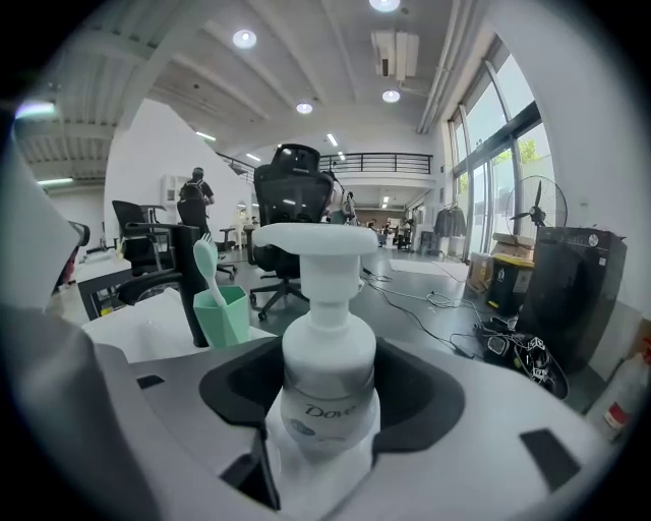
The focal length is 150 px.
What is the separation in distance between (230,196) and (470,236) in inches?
283.50

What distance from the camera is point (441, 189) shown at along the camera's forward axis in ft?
14.48

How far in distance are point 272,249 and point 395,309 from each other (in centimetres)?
118.1

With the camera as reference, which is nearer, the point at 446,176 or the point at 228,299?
the point at 228,299

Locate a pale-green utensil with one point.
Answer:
(205, 267)

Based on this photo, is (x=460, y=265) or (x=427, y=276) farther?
(x=460, y=265)

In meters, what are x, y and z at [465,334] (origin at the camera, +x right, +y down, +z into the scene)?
(1.084, 0.568, 0.921)

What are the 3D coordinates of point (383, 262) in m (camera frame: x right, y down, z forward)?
(1.256, -0.018, 3.405)

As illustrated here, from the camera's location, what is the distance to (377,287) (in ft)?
6.16

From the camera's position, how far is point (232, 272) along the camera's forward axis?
2.20 meters

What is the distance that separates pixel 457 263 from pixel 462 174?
110.85 inches

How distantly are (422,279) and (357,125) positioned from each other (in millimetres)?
6450

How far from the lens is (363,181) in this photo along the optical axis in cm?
577.6

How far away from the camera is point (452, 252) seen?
4.38 meters

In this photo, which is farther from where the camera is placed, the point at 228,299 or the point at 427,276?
the point at 427,276

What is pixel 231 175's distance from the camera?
4.10 meters

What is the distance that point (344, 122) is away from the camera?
4.90 m

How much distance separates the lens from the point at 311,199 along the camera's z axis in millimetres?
1008
